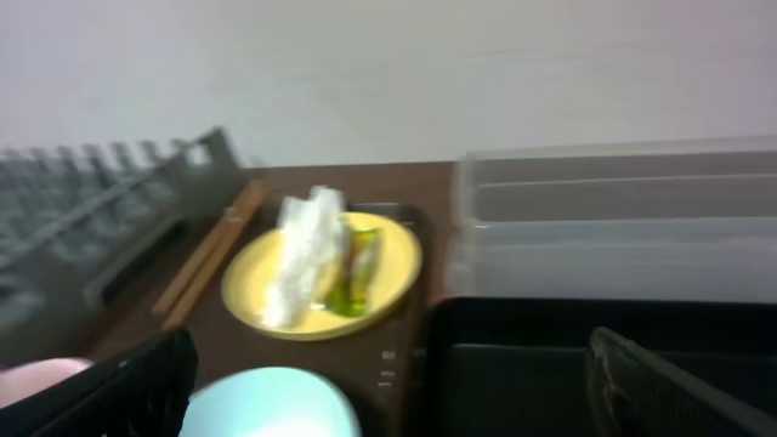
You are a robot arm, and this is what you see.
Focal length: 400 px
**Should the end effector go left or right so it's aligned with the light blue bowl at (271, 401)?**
left

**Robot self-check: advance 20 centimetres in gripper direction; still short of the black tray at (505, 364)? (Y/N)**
N

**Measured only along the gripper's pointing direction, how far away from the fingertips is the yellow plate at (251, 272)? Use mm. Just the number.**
269

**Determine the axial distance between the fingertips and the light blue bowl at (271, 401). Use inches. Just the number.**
4.0

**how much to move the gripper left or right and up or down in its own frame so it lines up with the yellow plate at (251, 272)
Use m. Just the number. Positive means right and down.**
(-0.138, 0.148)

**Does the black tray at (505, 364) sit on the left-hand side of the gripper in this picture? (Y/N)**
N

